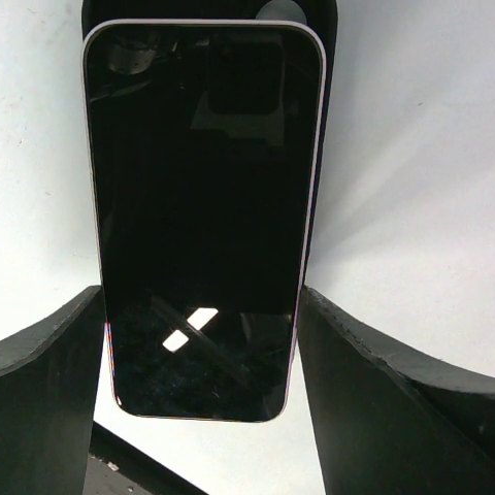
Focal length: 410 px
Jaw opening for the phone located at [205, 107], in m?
0.070
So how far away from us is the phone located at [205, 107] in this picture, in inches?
4.7
